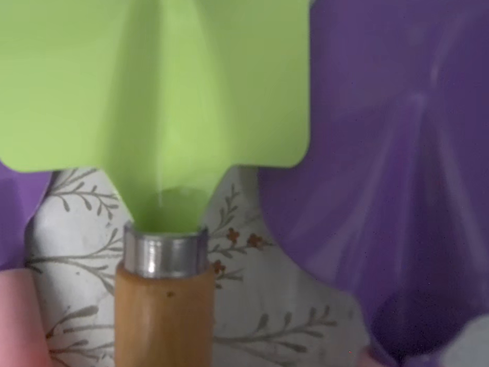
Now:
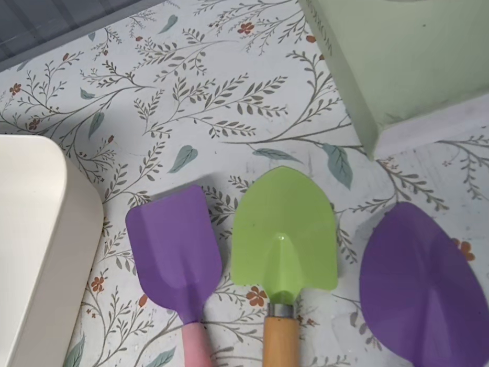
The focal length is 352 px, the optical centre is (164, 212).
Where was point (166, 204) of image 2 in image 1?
out of view
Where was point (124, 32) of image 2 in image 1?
out of view
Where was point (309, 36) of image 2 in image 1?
out of view
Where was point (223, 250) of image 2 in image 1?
hidden
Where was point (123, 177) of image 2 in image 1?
out of view
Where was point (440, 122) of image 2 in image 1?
out of view
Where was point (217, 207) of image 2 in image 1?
out of view
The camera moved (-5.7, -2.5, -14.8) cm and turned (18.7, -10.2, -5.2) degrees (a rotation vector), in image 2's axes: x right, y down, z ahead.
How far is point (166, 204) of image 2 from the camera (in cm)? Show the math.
Same point in image 1: out of view, so can't triangulate
Depth ≈ 29.5 cm
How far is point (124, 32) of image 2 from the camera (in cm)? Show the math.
Same point in image 1: out of view, so can't triangulate
Depth ≈ 42.5 cm
